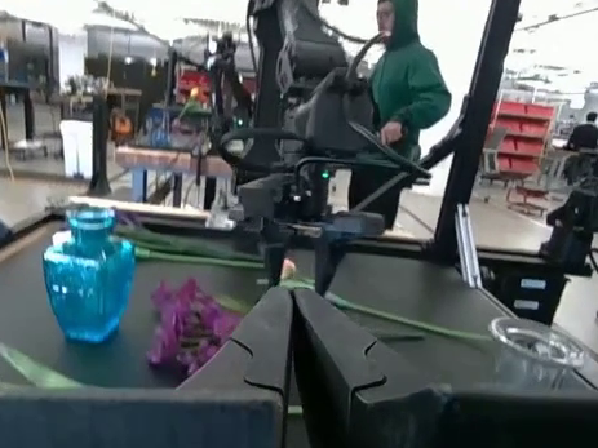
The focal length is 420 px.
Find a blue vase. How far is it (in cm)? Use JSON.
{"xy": [88, 257], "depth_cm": 38.7}
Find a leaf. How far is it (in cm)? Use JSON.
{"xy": [39, 375], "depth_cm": 33.4}
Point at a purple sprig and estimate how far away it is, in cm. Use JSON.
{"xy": [196, 324], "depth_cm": 43.3}
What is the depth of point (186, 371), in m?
0.394
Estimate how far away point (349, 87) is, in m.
0.377
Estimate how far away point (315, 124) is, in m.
0.372
